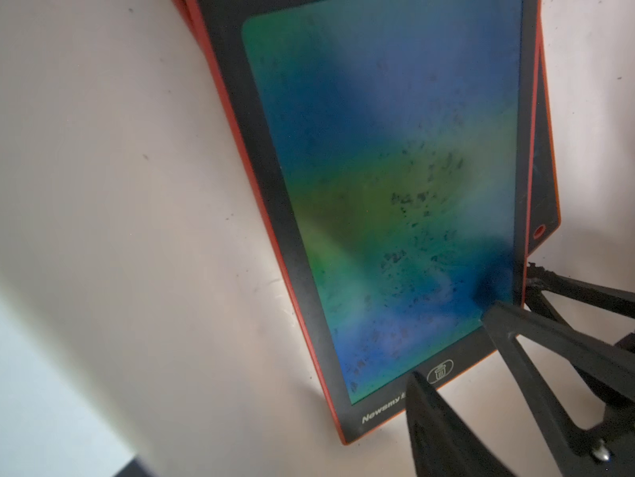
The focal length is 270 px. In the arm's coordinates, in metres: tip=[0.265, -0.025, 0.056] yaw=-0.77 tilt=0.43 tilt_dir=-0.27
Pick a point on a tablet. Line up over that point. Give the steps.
Tablet: pixel (377, 98)
Spot straight below the gripper: (289, 322)
Gap right in the image ≈ 0.032 m
Gap up in the image ≈ 0.094 m
Image right, in the arm's axes = (cos(yaw), sin(yaw)) = (cos(-0.77), sin(-0.77)) = (0.718, -0.696)
Image up, in the arm's axes = (-sin(yaw), cos(yaw)) = (0.696, 0.718)
Move = gap right · image right + gap up · image up = 0.032 · (0.718, -0.696) + 0.094 · (0.696, 0.718) = (0.088, 0.045) m
Goal = tip + move = (0.265, -0.025) + (0.088, 0.045) = (0.353, 0.020) m
Length of the move = √(0.088² + 0.045²) = 0.099 m
Lined up before the move (within 0.02 m)? 0.099 ≥ 0.02, so no
